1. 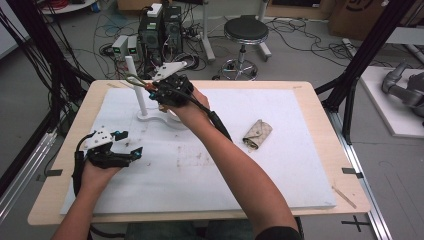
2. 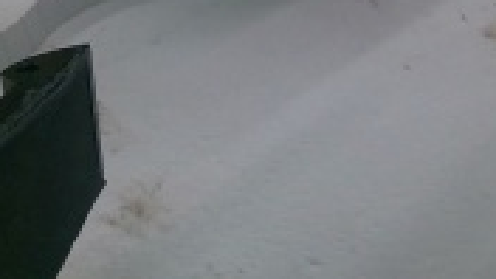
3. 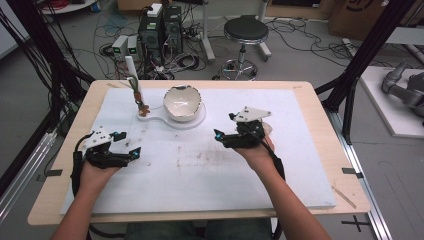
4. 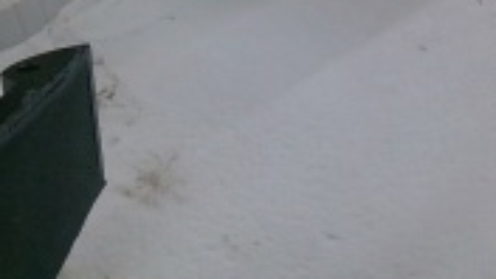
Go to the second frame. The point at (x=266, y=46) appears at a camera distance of 218 mm.
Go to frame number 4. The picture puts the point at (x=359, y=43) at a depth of 207 mm.
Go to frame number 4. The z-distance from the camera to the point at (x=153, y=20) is 218 mm.
